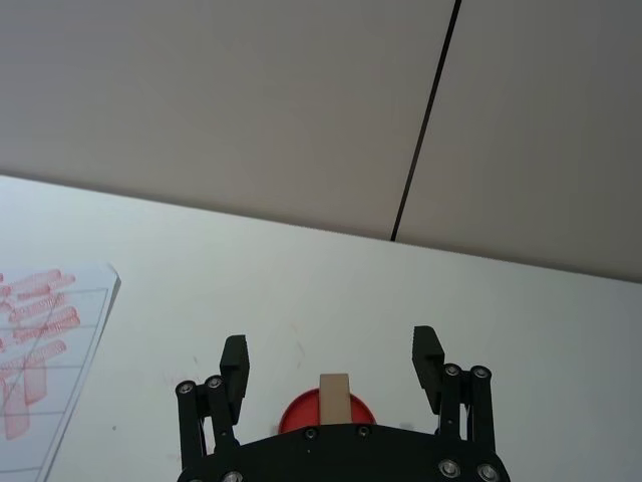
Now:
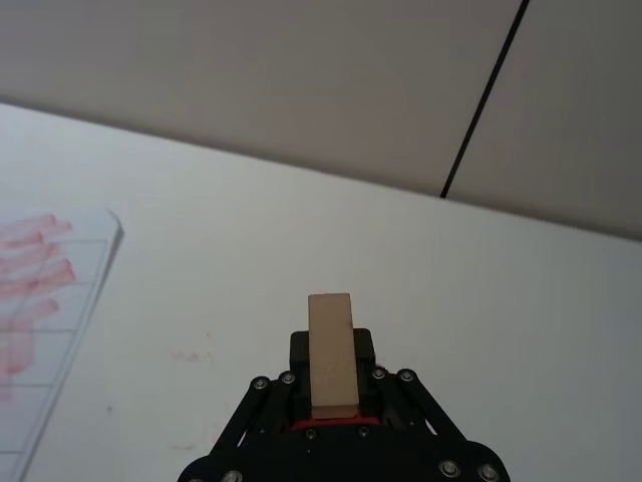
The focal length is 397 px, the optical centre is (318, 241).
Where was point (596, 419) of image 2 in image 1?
[520, 411]
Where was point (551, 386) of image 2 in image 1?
hidden
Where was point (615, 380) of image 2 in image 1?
[535, 379]
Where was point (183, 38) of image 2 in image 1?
[171, 121]
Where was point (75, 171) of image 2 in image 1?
[77, 231]
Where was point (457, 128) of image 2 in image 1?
[396, 183]
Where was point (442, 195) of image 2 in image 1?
[392, 238]
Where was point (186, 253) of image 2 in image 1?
[176, 296]
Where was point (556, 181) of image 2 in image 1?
[480, 221]
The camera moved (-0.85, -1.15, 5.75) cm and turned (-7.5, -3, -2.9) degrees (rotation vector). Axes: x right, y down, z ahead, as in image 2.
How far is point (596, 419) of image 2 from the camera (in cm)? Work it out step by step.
Same point in image 1: (520, 411)
Lens distortion: small
Without the rotation = (520, 411) rotated by (7.5, 3, 2.9) degrees = (529, 366)
Parallax in x = 529 − 596 = -67 px
Pixels from centre = 529 − 318 = 211 px
Depth = (focal length × move right − pixels from centre × move ahead) ÷ parallax = (397 × (-0.85) − 211 × 5.75) ÷ (-67) = (-337.45 − 1213.25) ÷ (-67) = -1550.7 ÷ (-67) = 23.1 cm
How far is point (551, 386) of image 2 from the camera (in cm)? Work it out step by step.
Same point in image 1: hidden, so can't triangulate
Depth by eye ≈ 24.0 cm
